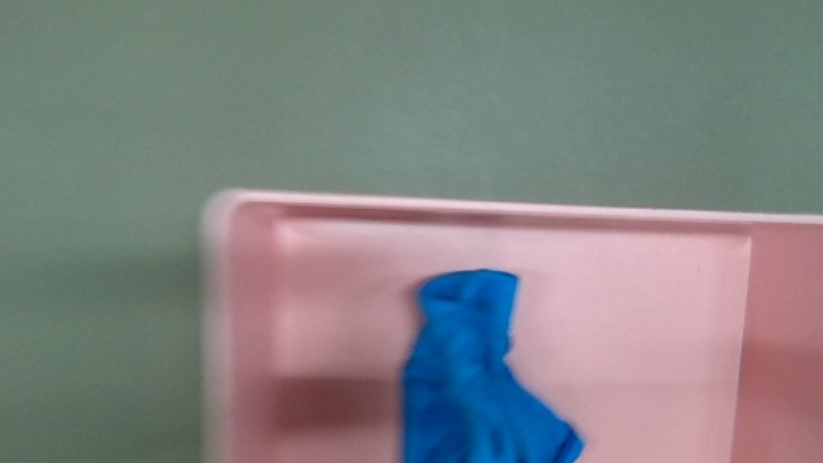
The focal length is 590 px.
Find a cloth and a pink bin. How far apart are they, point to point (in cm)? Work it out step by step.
Cloth: pixel (487, 448), depth: about 30.8 cm
Pink bin: pixel (708, 345), depth: about 37.1 cm
Gap across the image: about 15.2 cm
Depth gap = 37.1 - 30.8 = 6.3 cm
Total distance = sqrt(gap across the image^2 + depth gap^2) = sqrt(15.2^2 + 6.3^2) = 16.5 cm
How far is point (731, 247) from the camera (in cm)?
36.5
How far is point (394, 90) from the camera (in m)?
0.336
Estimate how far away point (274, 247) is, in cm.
34.2
